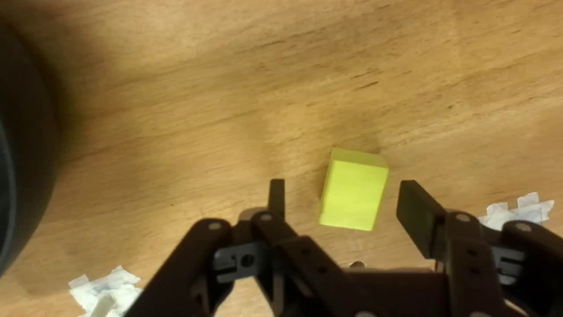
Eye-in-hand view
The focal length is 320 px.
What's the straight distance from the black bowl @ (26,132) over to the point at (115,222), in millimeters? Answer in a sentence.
The real-world distance between the black bowl @ (26,132) and the point at (115,222) is approximately 86 millimetres.
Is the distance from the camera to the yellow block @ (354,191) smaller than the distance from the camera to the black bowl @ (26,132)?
nope
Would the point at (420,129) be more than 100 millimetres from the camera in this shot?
yep
